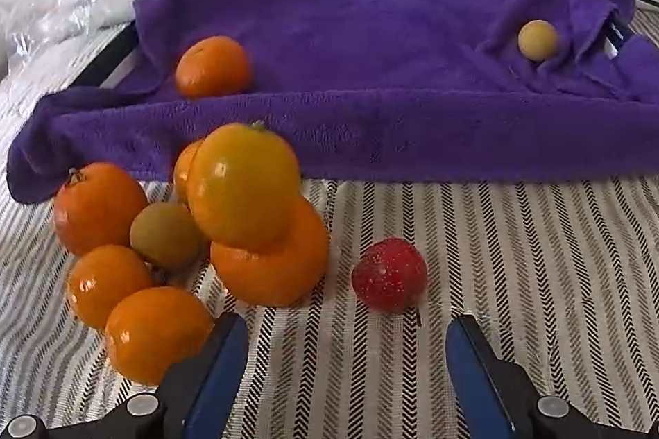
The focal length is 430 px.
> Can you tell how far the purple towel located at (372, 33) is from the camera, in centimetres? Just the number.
26
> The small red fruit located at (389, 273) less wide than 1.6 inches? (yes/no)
Yes
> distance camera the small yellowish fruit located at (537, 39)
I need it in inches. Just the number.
8
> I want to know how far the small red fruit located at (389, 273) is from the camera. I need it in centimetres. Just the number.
13
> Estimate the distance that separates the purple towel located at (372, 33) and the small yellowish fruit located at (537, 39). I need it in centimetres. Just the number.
10
